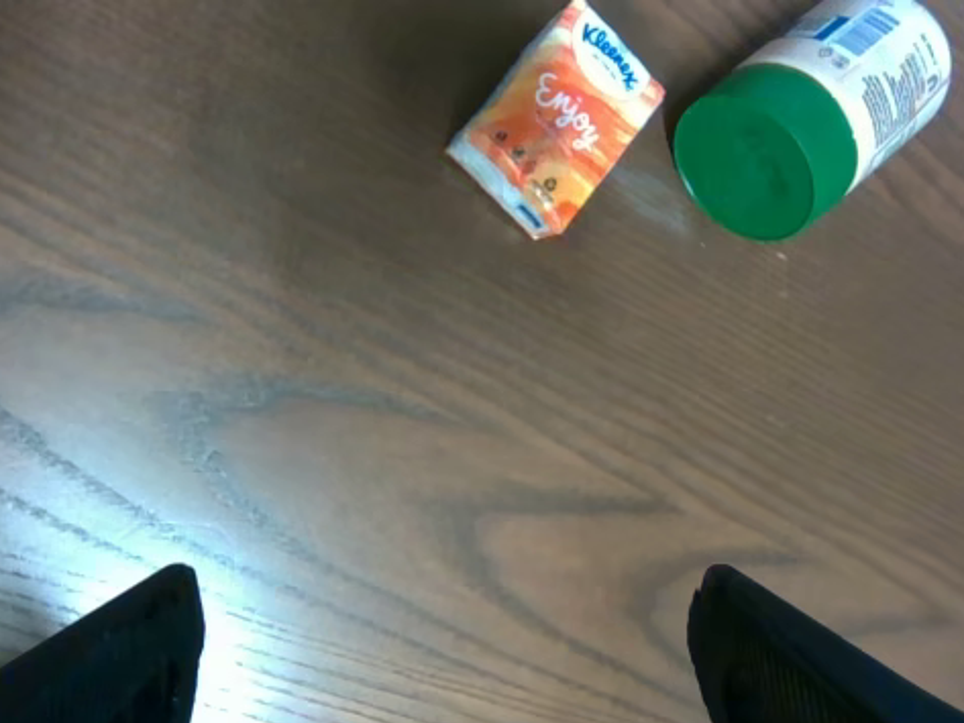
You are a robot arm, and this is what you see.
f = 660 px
Would a left-to-right scan of this photo reach the green-lidded jar at pixel [816, 110] before the orange Kleenex tissue pack at pixel [541, 145]?
No

If the orange Kleenex tissue pack at pixel [541, 145] slid into the green-lidded jar at pixel [816, 110], which way would the green-lidded jar at pixel [816, 110] get knocked from the camera's view, right or left?
Right

